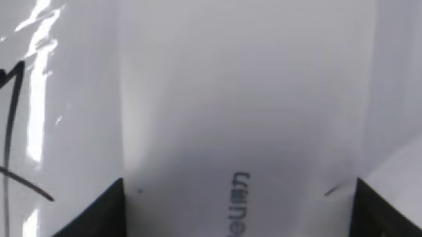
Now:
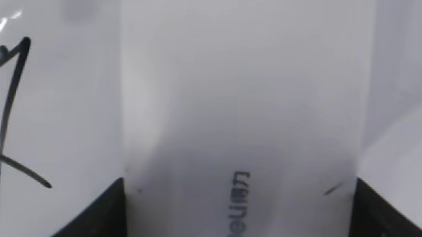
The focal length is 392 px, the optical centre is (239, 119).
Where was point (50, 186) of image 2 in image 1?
[53, 200]
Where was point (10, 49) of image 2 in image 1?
[7, 72]
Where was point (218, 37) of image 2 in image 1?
[187, 65]
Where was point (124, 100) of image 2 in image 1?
[116, 118]
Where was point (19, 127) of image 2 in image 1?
[21, 145]
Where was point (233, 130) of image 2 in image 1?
[206, 158]
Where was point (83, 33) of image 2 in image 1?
[73, 54]
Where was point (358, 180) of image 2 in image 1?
on the gripper
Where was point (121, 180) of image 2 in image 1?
on the gripper
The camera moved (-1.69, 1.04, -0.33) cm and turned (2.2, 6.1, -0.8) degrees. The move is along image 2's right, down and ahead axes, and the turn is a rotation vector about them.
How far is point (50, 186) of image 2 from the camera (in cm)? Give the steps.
Same point in image 1: (53, 200)
Lens distortion: small
Without the rotation = (53, 200) rotated by (-2.2, -6.1, 0.8) degrees = (-4, 218)
Disparity in x = -4 - 50 = -54 px
Pixels from centre = -4 - 239 = -243 px
Depth = (focal length * move right - pixels from centre * move ahead) / disparity = (392 * (-1.69) - (-243) * (-0.33)) / (-54) = (-662.48 - 80.19) / (-54) = -742.67 / (-54) = 13.8 cm
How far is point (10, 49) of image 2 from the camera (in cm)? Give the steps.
Same point in image 1: (7, 72)
Lens distortion: small
Without the rotation = (7, 72) rotated by (-2.2, -6.1, 0.8) degrees = (-52, 81)
Disparity in x = -52 - 10 = -62 px
Pixels from centre = -52 - 239 = -291 px
Depth = (focal length * move right - pixels from centre * move ahead) / disparity = (392 * (-1.69) - (-291) * (-0.33)) / (-62) = (-662.48 - 96.03) / (-62) = -758.51 / (-62) = 12.2 cm
